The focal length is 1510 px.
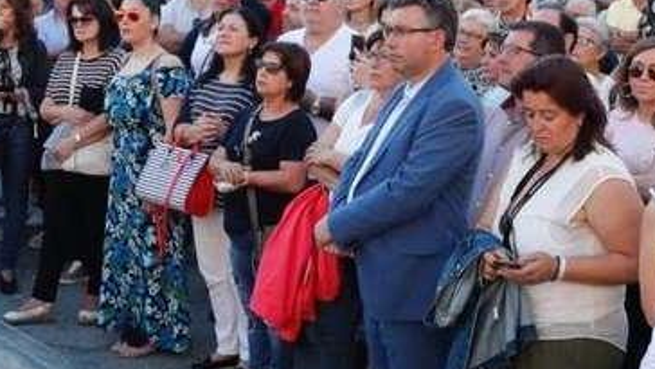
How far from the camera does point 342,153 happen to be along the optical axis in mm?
6290

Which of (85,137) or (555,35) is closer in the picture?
(555,35)

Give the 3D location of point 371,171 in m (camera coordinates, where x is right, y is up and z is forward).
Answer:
(0.15, 0.04, 5.31)

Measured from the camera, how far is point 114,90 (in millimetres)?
7523

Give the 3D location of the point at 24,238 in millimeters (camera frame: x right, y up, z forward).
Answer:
(-2005, -361, 9863)

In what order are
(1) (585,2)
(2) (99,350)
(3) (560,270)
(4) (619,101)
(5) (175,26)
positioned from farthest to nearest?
1. (5) (175,26)
2. (1) (585,2)
3. (2) (99,350)
4. (4) (619,101)
5. (3) (560,270)

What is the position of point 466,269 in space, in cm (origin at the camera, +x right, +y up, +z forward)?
(44, -27, 488)

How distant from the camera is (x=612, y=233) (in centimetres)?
479

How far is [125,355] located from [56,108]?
1412 mm

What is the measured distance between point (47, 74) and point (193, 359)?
204cm

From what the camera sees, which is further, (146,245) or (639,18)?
(639,18)

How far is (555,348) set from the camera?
484 centimetres

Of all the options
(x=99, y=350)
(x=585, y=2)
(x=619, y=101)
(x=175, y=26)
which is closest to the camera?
(x=619, y=101)

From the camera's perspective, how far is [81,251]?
829cm

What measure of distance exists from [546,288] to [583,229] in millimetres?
220

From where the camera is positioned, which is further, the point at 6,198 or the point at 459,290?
the point at 6,198

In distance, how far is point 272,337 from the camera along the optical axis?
668 centimetres

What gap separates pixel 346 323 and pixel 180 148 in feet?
4.51

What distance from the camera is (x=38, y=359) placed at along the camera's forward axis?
21.1 ft

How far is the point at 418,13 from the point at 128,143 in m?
2.59

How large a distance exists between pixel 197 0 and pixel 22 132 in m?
2.40

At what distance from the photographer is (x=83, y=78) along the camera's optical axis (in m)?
7.99

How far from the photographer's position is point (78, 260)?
28.7 feet
